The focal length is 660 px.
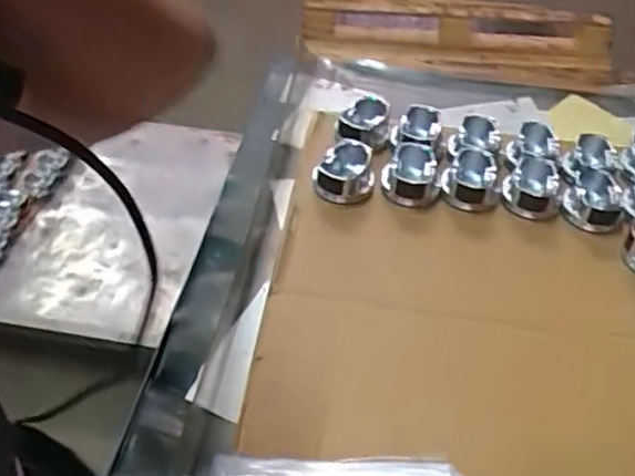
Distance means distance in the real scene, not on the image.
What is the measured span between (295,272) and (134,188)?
4.187ft

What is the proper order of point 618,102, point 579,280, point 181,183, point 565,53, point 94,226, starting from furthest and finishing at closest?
point 565,53 → point 181,183 → point 94,226 → point 618,102 → point 579,280

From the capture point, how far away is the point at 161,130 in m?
1.912

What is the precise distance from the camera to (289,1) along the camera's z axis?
241.1 centimetres

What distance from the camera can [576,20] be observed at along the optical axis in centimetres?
214.7

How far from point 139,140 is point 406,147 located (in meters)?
1.294

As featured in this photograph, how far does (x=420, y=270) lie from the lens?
70.4cm

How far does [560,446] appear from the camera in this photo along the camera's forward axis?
60.6 cm

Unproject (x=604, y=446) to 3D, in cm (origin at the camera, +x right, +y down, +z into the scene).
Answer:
(26.5, 19.3, 59.2)

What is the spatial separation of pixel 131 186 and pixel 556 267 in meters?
1.416

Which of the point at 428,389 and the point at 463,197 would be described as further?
the point at 463,197

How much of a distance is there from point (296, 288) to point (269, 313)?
38mm

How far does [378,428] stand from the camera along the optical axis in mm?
656

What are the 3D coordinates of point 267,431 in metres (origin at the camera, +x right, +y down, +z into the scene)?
(-0.049, 0.190, 0.653)

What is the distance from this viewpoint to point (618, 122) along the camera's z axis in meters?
0.932

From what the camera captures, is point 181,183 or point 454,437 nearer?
point 454,437

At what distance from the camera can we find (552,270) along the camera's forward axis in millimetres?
706

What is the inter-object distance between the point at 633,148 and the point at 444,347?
0.375 meters

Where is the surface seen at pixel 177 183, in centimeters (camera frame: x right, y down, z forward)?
(-38.9, -15.3, 186.8)

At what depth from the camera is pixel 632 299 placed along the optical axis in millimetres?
684

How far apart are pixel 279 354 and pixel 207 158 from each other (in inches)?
50.40

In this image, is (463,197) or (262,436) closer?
(262,436)

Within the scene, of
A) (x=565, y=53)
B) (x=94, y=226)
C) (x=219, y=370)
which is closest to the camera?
(x=219, y=370)
